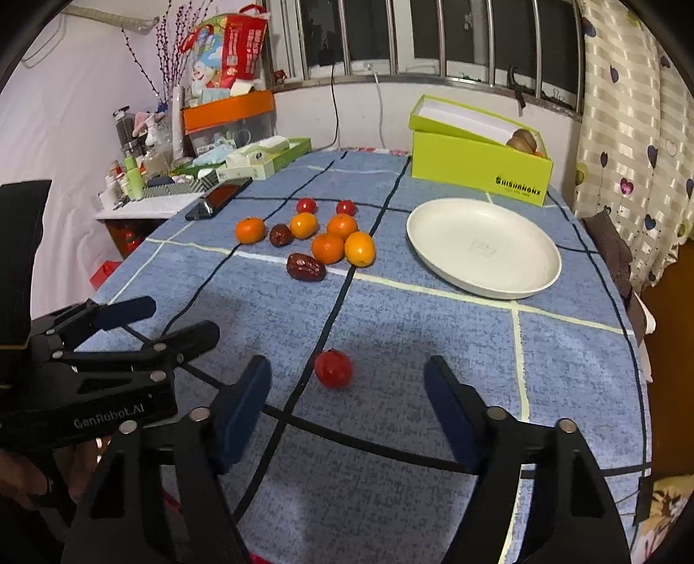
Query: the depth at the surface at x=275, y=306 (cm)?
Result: 24.9 cm
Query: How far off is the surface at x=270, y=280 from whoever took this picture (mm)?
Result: 277 mm
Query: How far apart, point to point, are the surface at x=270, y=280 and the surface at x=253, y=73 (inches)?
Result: 30.8 in
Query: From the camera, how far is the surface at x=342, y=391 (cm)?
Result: 18.4 cm
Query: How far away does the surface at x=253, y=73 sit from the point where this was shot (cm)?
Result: 60.0 cm
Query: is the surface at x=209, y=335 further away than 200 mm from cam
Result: no
